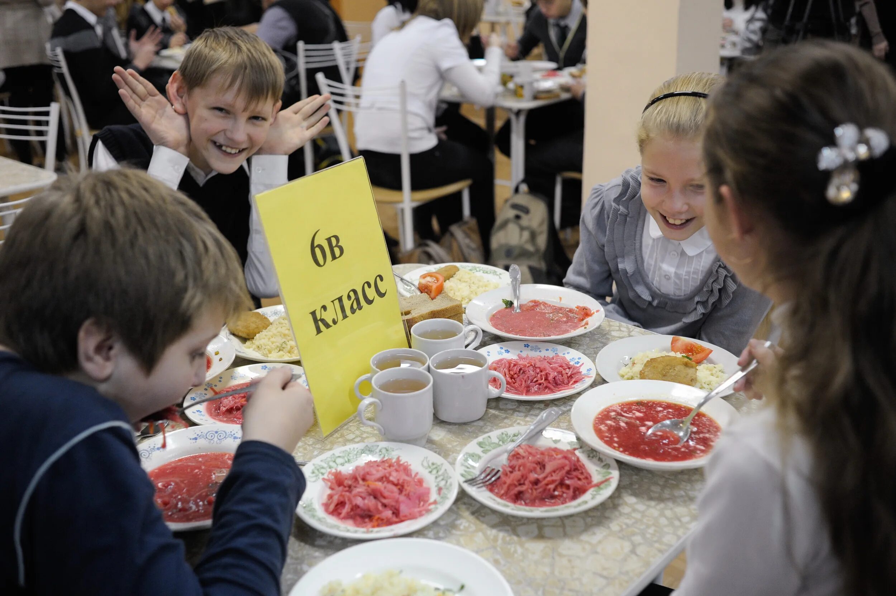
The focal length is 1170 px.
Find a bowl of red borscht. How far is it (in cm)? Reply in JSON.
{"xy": [640, 413], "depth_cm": 151.8}
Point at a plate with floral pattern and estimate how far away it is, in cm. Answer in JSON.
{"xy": [364, 455], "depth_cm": 142.0}
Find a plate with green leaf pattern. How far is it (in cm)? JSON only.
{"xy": [546, 440], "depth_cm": 145.7}
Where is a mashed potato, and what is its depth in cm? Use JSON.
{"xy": [382, 585], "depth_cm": 120.6}
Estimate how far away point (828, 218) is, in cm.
107.5
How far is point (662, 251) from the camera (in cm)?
201.9
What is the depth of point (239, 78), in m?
2.041
